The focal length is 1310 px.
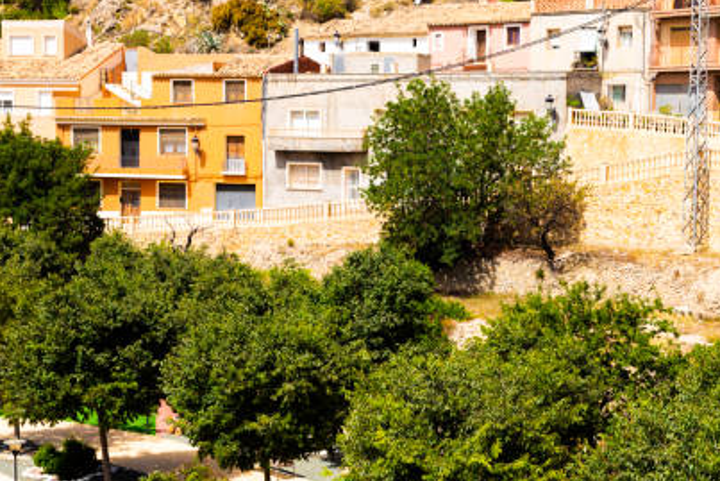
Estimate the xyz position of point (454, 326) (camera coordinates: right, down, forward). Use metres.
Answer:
(3.61, 3.27, 49.98)

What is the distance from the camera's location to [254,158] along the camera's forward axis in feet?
218

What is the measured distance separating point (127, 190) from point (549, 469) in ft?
139

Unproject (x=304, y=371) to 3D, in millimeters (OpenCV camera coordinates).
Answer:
(-1512, 3560, 35682)

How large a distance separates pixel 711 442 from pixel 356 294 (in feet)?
74.7

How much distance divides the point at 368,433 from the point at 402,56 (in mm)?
47402

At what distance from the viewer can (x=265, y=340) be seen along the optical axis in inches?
1421

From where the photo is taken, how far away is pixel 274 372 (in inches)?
1386

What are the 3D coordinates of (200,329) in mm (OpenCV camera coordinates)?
(-4580, 2571, 37619)

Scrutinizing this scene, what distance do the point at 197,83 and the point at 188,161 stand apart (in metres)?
4.14

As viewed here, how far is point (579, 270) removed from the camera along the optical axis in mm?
51635

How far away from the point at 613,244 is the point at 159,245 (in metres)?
18.2

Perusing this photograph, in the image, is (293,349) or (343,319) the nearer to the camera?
(293,349)

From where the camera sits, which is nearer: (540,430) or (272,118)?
(540,430)

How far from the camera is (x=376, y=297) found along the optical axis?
4433 cm

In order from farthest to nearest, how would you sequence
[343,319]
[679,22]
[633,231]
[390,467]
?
[679,22], [633,231], [343,319], [390,467]

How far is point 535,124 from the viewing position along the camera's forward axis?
176 feet

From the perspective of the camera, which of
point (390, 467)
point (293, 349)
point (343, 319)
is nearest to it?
point (390, 467)

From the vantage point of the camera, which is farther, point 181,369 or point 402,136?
point 402,136

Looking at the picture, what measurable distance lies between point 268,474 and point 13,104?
42.4 m

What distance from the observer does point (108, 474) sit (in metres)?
40.2

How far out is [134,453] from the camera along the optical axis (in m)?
45.3

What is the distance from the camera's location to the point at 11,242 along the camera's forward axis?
2157 inches
